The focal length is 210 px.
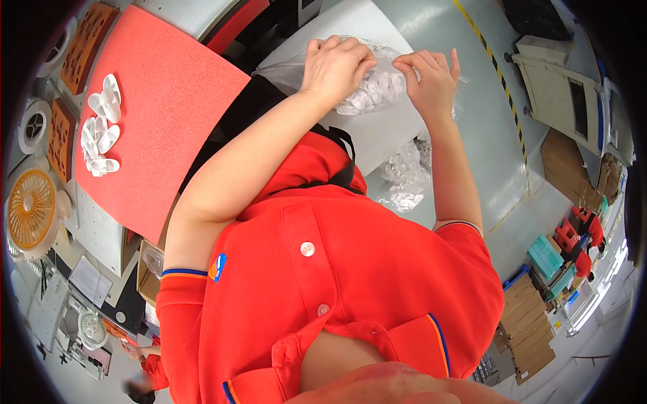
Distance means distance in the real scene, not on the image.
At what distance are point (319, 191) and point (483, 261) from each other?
22.5 centimetres

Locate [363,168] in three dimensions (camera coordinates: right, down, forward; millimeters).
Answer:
(146, -165, 733)

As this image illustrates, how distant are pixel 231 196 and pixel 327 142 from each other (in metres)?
0.205

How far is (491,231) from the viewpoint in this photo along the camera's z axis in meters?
1.514

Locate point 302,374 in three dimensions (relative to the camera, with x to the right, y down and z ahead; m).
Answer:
(-0.017, 0.131, 0.132)

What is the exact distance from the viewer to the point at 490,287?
15.7 centimetres

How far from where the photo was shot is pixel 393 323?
14.7 centimetres

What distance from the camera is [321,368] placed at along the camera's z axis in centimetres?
13.4

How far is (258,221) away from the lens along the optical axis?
17.4 cm

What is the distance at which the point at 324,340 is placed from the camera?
15.0cm

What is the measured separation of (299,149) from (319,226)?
0.166 m

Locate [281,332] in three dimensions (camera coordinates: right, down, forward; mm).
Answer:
(-32, 90, 138)

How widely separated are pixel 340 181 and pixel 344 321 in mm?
212

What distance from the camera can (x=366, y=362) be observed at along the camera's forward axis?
0.440ft

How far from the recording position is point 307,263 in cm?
16.4

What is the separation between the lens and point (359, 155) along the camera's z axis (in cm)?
70.0
